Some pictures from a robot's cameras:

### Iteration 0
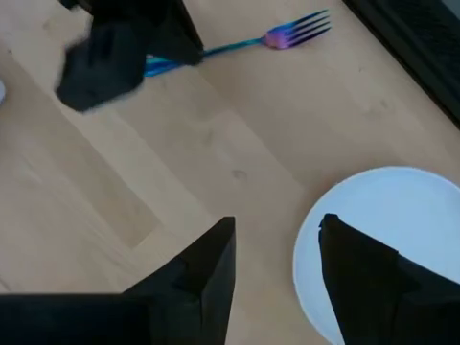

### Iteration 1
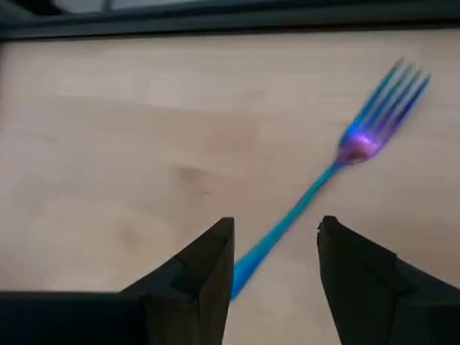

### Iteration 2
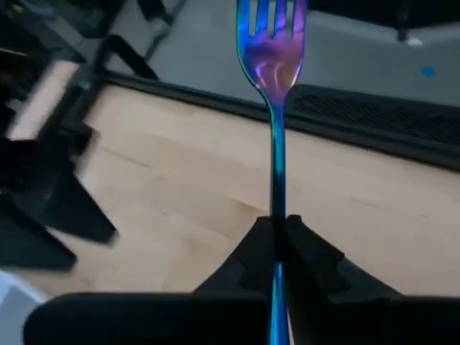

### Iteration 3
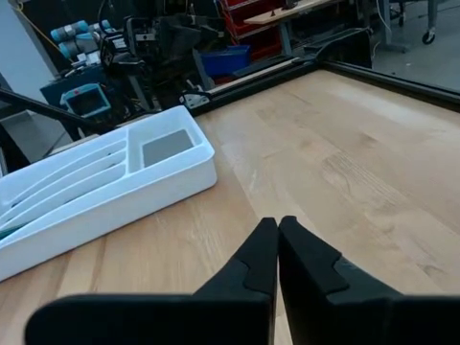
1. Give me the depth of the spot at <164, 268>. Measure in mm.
~326 mm
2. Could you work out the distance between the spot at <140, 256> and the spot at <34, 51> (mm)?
~5245 mm
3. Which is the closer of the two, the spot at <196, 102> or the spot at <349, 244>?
The spot at <349, 244>
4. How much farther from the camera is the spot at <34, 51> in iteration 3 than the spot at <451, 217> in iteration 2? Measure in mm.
4209 mm
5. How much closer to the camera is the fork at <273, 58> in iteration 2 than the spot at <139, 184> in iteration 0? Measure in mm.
239 mm
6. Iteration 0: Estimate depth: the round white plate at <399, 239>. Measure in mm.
~309 mm
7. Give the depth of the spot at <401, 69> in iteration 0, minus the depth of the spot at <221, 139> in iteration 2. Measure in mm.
-135 mm
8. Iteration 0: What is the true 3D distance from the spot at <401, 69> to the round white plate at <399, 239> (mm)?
~174 mm
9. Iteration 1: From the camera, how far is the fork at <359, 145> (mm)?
~195 mm
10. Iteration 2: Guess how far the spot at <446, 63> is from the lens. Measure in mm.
~1214 mm
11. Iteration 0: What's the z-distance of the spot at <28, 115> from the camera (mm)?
~355 mm
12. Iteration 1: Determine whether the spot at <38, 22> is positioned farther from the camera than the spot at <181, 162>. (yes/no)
Yes
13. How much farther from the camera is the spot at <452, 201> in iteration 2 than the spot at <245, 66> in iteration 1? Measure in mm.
56 mm
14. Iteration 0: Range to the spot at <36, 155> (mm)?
~356 mm
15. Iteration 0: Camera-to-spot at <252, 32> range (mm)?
~324 mm
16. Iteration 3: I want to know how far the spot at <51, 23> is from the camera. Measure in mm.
~4163 mm
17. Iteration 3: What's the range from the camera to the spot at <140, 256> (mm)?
~355 mm
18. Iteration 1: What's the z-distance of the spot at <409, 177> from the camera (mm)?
~181 mm
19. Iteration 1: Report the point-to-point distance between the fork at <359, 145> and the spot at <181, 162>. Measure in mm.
~147 mm
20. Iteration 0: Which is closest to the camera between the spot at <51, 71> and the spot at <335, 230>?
The spot at <335, 230>
